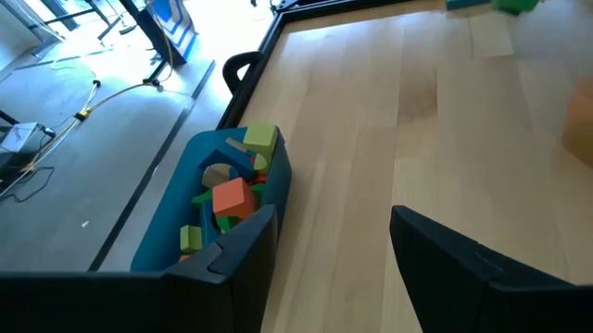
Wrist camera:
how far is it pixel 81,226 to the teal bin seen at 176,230 About 75.8 in.
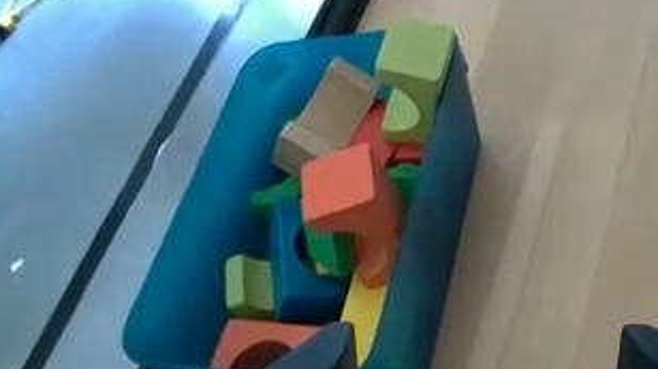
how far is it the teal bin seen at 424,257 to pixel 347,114 About 4.0 in.
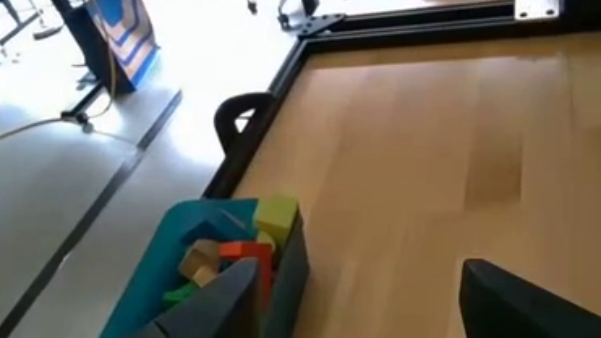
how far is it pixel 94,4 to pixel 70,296 About 64.6 in.
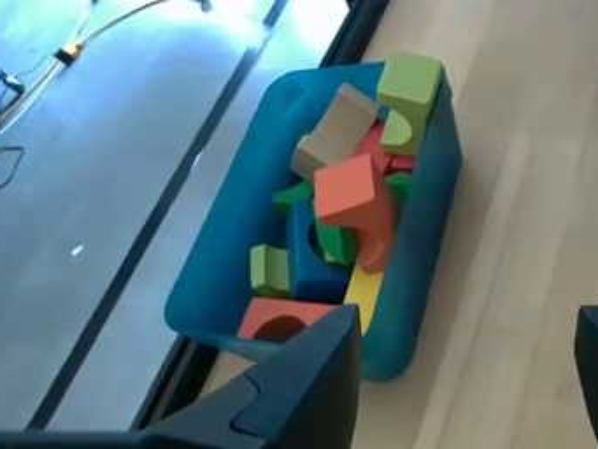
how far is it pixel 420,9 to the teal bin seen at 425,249 About 9.9 in.
